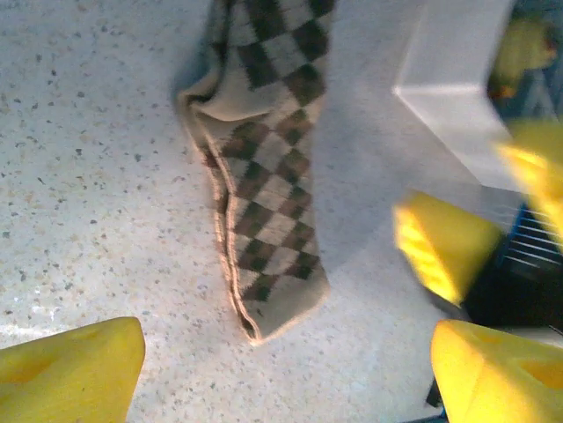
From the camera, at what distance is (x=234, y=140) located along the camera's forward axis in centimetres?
20.4

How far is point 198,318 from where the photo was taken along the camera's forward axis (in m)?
0.232

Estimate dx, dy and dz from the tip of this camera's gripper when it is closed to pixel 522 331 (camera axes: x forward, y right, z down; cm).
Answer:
(6.6, 11.2, 2.2)

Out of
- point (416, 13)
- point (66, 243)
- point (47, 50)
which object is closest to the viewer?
point (47, 50)

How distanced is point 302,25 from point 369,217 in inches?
7.43

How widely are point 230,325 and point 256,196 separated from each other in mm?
99

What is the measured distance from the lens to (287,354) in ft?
0.999

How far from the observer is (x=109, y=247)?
0.600 feet

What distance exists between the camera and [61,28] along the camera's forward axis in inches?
5.83

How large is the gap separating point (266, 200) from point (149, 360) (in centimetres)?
12.7

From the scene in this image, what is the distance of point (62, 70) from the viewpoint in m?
0.152

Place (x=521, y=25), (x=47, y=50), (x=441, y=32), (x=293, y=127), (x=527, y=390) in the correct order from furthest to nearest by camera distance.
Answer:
(x=441, y=32) > (x=521, y=25) > (x=293, y=127) > (x=47, y=50) > (x=527, y=390)

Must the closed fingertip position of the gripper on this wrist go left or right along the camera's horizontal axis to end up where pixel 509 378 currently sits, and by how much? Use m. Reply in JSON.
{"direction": "right", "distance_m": 0.041}

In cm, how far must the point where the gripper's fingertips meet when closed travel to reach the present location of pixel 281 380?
24.5

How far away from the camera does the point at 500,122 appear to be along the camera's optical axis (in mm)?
295

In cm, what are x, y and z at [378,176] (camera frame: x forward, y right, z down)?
(33.4, 9.5, -3.3)

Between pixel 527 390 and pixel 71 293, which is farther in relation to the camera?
pixel 71 293

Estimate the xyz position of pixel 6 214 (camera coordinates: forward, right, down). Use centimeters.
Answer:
(15.1, -12.2, 0.2)

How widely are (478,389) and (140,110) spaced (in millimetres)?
180

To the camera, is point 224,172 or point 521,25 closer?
point 224,172

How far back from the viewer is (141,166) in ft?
0.604

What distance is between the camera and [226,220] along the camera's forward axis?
0.726 ft

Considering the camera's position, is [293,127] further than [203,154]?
Yes

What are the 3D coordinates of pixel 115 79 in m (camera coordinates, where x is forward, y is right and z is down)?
(0.167, -0.081, -0.064)

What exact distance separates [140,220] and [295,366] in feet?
0.682

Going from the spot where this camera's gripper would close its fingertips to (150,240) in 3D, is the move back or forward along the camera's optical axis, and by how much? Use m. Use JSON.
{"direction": "forward", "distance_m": 0.104}

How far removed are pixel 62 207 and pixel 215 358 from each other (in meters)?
0.151
